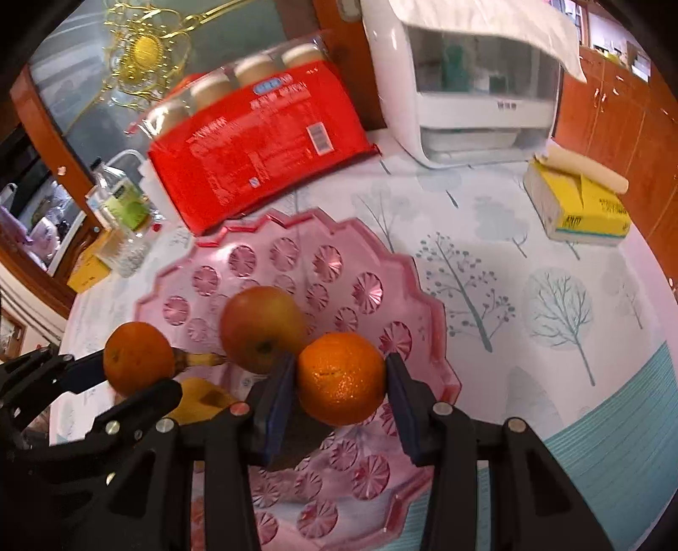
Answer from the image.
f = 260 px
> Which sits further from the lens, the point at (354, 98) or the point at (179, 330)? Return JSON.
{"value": "point at (354, 98)"}
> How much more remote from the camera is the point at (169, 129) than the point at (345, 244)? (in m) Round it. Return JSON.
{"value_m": 0.03}
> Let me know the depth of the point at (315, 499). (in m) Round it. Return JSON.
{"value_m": 0.12}
